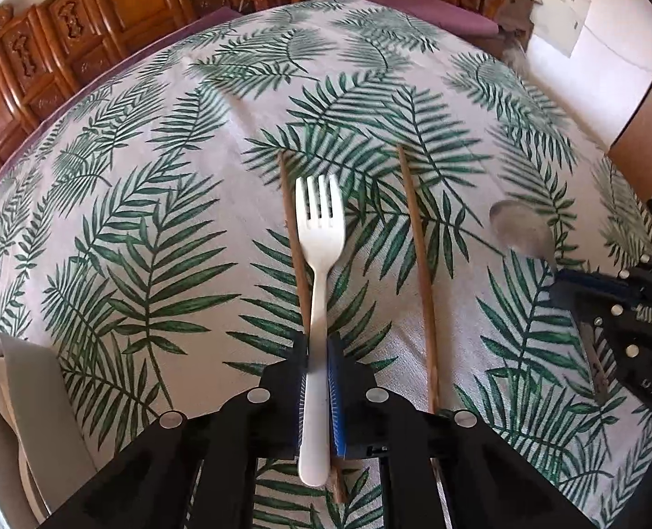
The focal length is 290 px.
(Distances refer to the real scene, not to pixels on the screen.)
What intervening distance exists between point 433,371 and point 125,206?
23.1 cm

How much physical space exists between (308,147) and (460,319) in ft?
0.475

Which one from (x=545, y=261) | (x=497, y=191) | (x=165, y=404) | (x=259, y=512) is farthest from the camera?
(x=497, y=191)

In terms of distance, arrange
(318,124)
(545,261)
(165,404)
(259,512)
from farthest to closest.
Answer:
(318,124) > (545,261) > (165,404) > (259,512)

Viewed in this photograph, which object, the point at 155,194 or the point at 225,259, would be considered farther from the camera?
the point at 155,194

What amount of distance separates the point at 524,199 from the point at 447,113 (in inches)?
3.84

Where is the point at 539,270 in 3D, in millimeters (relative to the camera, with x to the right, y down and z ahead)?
(136, 3, 144)

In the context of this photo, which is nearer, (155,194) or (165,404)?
(165,404)

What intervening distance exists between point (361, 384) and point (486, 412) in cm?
8.4

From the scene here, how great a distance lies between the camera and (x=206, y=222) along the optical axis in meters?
0.163

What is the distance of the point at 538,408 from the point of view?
4.38 inches

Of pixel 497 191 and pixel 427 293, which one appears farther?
pixel 497 191

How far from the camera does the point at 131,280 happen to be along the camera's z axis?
0.491 feet

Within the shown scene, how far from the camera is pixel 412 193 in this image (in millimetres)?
165

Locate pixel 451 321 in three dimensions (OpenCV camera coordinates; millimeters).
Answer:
(65, 29, 135)

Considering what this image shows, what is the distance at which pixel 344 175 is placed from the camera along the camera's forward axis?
174 mm

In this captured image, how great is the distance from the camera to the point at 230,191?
17.2cm

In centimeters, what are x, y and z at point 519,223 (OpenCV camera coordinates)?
(12.4, -2.7, 15.1)

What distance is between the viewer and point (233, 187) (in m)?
0.174

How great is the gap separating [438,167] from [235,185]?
0.448 feet

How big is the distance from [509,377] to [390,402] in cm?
9.4

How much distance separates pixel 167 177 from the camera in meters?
0.183

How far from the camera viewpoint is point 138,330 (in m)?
0.137
